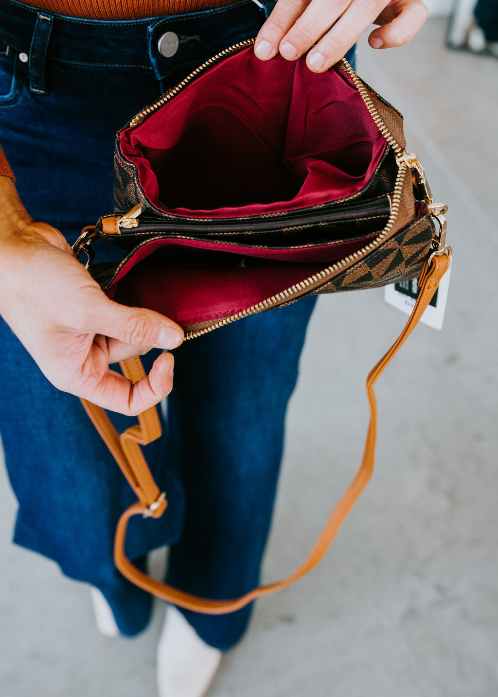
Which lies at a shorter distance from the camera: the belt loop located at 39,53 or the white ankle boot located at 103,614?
The belt loop is in front.
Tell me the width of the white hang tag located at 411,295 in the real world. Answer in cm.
The white hang tag located at 411,295: about 5.2 cm.
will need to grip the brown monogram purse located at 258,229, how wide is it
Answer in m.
Probably around 0.247 m.
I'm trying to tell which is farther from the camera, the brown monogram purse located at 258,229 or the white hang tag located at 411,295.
The white hang tag is more distant.
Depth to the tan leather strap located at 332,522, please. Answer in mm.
It's about 727 mm away.
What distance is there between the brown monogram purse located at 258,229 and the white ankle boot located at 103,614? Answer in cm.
66.2 cm or so.
